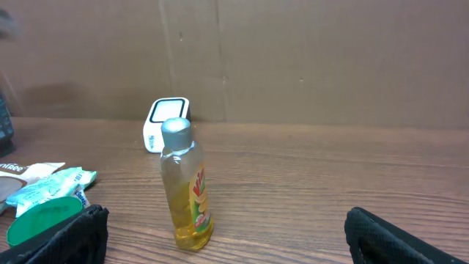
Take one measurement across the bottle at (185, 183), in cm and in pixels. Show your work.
Actual size: about 4.5 cm
Edges: (164, 186), (204, 181)
Size in pixels = sqrt((204 - 164)^2 + (186 - 181)^2) = 40 px
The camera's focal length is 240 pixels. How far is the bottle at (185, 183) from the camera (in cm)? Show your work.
Depth = focal length * actual size / size in pixels = 240 * 4.5 / 40 = 27.0 cm
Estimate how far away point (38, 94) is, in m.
0.774
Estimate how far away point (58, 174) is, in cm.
41.0
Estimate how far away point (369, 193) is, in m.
0.364
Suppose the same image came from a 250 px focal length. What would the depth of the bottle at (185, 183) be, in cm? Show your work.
Depth = focal length * actual size / size in pixels = 250 * 4.5 / 40 = 28.1 cm
